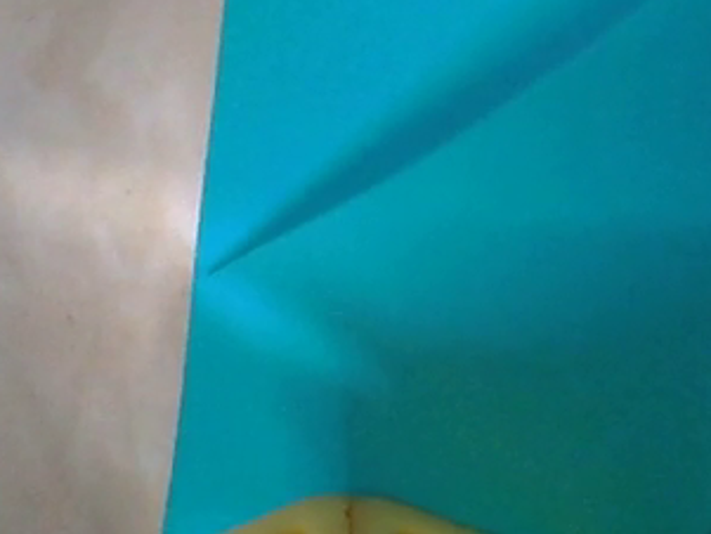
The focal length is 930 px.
Determine the distance from the paper near (627, 43) to the surface at (95, 443). (in inches)
=> 3.6
Of the paper near (627, 43) and the surface at (95, 443), which lies nearer to the camera?
=> paper near (627, 43)
i need the depth for the surface at (516, 128)
(in inches)
=> 2.8
How far is it from the surface at (17, 409) over to the surface at (102, 164)? (in inches)
=> 1.9
Compare the depth of the surface at (338, 428) and the surface at (102, 164); which is closer to the camera?
=> surface at (338, 428)
